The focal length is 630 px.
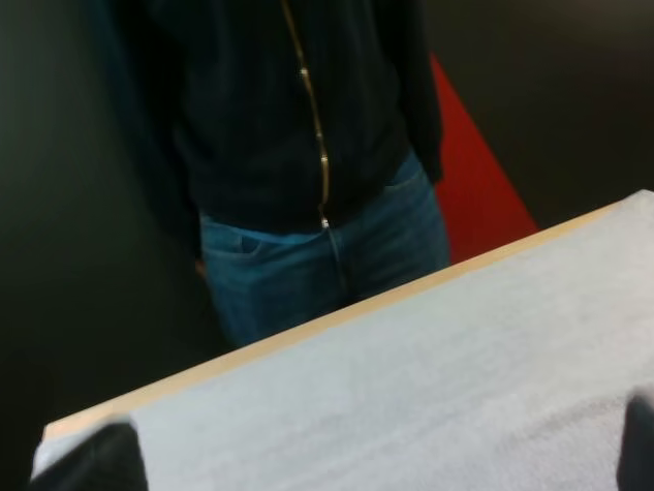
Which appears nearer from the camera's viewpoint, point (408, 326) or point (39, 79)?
point (408, 326)

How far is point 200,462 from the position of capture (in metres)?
0.53

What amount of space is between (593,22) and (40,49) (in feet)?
3.85

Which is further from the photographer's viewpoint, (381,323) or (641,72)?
(641,72)

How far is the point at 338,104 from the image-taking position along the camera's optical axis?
0.86 metres

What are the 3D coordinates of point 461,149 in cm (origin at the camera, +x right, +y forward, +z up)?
(29.6, 138.8, 21.2)

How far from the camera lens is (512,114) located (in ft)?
4.80

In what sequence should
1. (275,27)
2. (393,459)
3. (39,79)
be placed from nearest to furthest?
1. (393,459)
2. (275,27)
3. (39,79)

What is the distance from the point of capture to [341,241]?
100.4 cm

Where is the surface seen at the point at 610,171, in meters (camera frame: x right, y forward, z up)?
(0.683, 1.520, 0.180)

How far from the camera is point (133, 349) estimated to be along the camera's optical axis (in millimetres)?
1318

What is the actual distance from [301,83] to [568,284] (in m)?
0.41

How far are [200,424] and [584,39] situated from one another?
1301 millimetres

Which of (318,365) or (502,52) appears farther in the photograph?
(502,52)

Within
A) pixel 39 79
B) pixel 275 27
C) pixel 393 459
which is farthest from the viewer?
pixel 39 79

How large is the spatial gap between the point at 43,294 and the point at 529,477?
1062 millimetres

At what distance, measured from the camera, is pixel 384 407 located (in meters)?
0.55

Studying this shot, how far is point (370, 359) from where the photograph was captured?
1.944ft

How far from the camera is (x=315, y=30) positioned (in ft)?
2.59

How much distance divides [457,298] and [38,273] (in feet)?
3.06

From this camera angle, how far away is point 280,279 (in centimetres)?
100.8

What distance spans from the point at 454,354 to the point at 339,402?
0.12 m

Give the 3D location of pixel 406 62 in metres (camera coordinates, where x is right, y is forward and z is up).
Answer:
(0.119, 0.950, 0.274)
